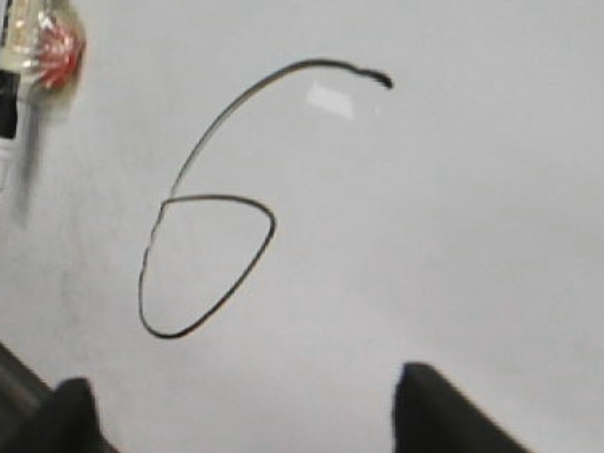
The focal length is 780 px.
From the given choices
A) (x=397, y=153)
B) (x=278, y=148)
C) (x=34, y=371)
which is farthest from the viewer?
(x=34, y=371)

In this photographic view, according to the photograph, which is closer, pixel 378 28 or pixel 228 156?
pixel 378 28

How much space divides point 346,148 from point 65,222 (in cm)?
14.9

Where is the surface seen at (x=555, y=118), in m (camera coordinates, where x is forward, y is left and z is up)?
(0.225, -0.070, 0.030)

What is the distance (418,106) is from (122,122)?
13.4cm

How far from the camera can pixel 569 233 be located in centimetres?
22.3

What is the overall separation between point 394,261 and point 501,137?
51mm

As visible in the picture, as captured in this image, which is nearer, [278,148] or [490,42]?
[490,42]

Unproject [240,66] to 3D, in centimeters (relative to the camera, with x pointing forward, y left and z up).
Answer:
(28.8, 2.3, 5.9)

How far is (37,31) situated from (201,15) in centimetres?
7.8

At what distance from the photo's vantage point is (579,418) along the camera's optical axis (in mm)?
222

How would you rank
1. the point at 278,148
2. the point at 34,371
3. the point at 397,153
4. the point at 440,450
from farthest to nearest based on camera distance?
1. the point at 34,371
2. the point at 278,148
3. the point at 397,153
4. the point at 440,450

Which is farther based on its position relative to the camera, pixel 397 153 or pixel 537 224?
pixel 397 153

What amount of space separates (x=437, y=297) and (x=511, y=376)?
0.031m

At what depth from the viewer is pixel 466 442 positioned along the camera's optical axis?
0.092 metres

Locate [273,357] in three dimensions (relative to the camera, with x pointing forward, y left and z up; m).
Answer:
(0.281, 0.010, -0.047)

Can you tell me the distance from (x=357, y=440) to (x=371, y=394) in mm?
17

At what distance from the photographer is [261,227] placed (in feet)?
0.930

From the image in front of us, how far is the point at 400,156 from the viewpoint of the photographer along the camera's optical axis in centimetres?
25.2

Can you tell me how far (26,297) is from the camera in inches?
14.30

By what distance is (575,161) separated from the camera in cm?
22.2

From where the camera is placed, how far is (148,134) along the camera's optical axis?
315 millimetres

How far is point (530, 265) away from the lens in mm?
229
